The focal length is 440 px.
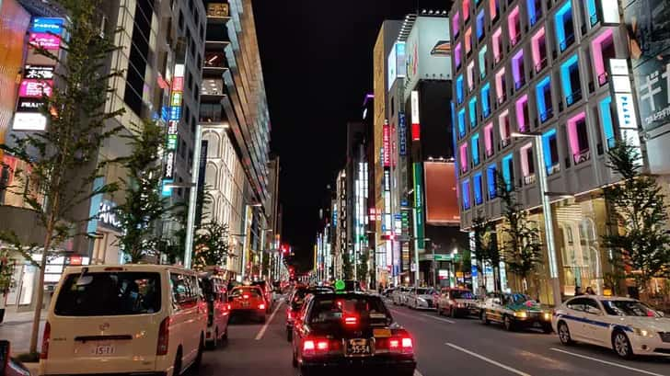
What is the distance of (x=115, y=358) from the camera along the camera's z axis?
6.51 metres

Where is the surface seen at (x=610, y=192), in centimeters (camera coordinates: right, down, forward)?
(1209, 20, 1936)

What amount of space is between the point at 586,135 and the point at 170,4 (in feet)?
112

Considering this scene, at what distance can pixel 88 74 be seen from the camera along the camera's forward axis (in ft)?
39.3

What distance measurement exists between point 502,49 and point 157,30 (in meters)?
27.6

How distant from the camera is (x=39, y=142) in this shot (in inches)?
442

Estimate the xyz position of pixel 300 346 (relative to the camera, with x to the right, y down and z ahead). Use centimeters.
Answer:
(-58, 268, 748)

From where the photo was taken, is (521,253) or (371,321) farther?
(521,253)

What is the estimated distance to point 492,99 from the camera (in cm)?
3716

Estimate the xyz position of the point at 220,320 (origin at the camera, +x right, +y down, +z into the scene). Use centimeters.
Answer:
(-336, 389, 1295)

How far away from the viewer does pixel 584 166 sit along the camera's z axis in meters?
25.4

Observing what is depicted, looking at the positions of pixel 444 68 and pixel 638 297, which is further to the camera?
pixel 444 68

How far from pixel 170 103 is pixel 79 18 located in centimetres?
2584

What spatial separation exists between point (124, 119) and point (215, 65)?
113ft

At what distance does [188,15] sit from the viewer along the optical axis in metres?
44.7

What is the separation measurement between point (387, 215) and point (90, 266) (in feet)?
238

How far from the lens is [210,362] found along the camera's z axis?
10289 mm

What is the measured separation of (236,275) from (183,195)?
84.4 feet

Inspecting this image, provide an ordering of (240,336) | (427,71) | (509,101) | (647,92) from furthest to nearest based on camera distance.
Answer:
1. (427,71)
2. (509,101)
3. (647,92)
4. (240,336)

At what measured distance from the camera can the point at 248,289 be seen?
2041 cm

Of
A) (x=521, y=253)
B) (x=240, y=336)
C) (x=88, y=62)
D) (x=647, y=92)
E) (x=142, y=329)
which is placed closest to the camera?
(x=142, y=329)

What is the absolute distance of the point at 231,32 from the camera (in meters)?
64.4

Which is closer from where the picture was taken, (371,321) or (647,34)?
(371,321)
